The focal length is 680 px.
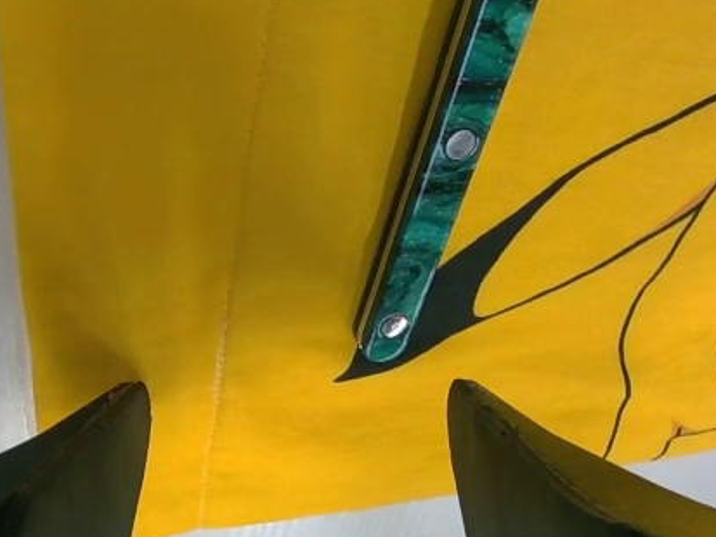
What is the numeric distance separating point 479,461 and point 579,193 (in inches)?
2.84

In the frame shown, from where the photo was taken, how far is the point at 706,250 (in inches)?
7.61

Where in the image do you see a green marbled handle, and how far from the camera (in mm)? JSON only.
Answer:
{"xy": [456, 137], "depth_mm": 133}

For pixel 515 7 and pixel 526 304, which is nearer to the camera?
pixel 515 7

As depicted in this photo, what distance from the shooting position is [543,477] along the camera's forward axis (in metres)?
0.093

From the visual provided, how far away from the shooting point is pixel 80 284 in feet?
0.419

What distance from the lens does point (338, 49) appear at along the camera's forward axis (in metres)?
0.121

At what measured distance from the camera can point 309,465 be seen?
0.612 ft

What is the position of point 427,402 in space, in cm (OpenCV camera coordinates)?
(1.9, 3.7, 18.9)

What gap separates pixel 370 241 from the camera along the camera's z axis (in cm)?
14.9

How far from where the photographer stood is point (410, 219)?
141 mm

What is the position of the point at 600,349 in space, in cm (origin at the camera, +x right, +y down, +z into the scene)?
(7.0, 2.4, 20.4)

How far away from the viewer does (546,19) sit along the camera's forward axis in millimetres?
134

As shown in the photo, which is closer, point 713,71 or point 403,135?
point 403,135

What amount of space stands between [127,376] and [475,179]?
0.088m

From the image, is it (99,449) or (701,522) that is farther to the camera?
(99,449)

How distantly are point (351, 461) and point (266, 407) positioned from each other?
0.039 meters

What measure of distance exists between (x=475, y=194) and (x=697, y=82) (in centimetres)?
5.4
